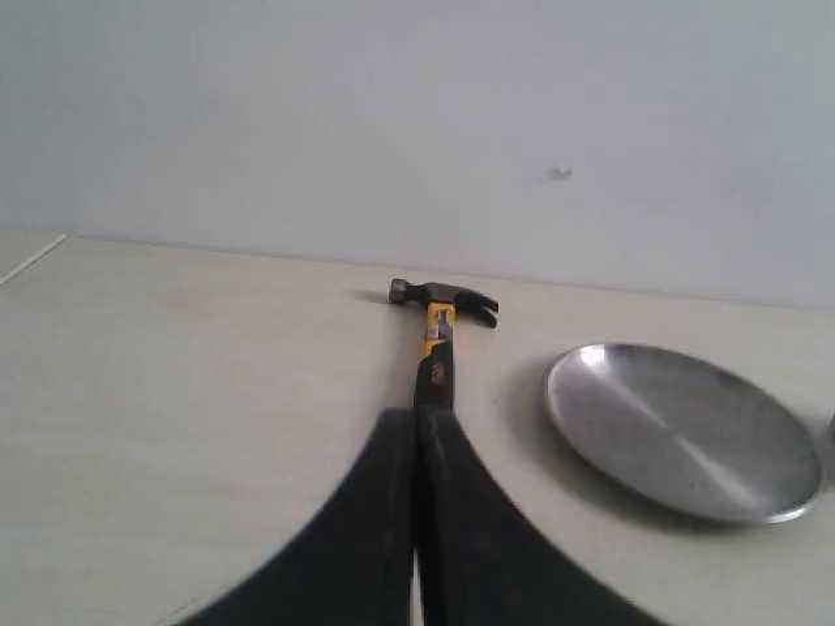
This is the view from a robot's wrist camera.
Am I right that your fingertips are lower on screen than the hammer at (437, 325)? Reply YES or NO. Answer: YES.
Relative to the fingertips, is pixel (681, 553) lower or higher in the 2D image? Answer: In the 2D image, pixel (681, 553) appears lower than the fingertips.
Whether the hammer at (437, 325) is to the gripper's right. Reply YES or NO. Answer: YES
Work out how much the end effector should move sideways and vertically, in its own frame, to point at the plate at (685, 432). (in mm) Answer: Move 201 mm to the right and 203 mm down.
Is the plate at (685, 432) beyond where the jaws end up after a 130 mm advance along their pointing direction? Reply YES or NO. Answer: YES
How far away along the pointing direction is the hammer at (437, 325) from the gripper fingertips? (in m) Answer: 0.408 m from the fingertips.
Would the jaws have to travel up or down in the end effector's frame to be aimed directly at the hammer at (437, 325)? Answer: Move down.
